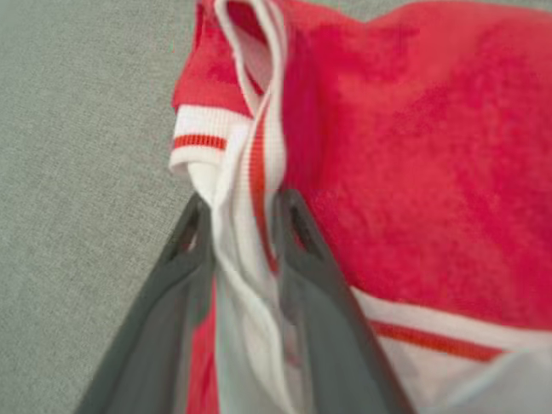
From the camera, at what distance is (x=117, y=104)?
0.217 meters

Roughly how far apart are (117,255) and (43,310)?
0.055 metres

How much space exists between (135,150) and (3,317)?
0.384 feet

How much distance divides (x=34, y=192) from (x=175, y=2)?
0.136 meters

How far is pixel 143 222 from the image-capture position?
18.2 centimetres

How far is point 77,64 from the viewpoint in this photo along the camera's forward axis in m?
0.250

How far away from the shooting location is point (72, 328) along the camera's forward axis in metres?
0.186

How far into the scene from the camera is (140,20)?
0.764ft

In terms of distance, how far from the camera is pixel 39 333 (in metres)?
0.197

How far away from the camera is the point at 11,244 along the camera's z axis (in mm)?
226

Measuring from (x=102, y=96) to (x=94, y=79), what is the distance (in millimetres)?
20

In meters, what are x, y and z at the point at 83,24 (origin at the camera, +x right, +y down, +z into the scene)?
(-0.132, -0.126, 0.267)

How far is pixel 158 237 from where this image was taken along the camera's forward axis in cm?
17.5

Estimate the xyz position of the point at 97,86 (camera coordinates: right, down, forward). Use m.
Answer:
(-0.104, -0.070, 0.231)

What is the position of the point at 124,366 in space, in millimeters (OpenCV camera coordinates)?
(-22, 24, 63)

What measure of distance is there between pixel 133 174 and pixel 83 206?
0.035 m

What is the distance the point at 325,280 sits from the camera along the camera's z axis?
0.077 meters
